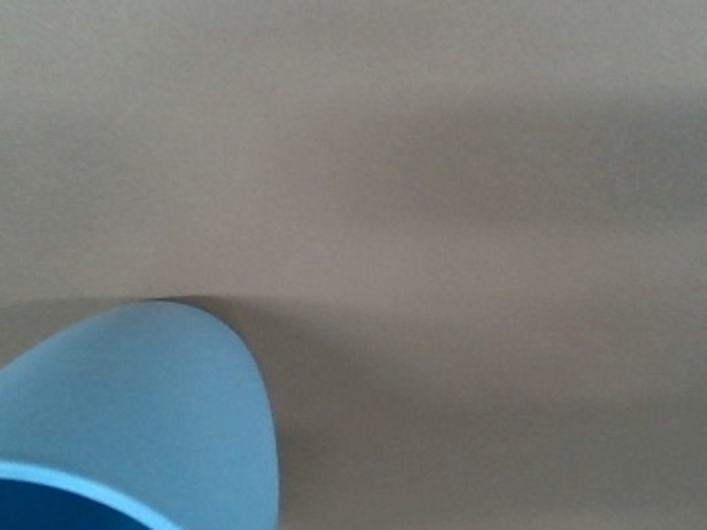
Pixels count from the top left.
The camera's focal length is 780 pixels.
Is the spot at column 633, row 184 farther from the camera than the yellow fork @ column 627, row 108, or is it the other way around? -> Not in the image
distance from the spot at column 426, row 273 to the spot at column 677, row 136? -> 7.5 centimetres
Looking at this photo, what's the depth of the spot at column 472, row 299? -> 21.6 centimetres
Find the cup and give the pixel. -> column 148, row 420
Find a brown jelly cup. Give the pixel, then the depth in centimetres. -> Not in view
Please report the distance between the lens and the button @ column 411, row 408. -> No button in view
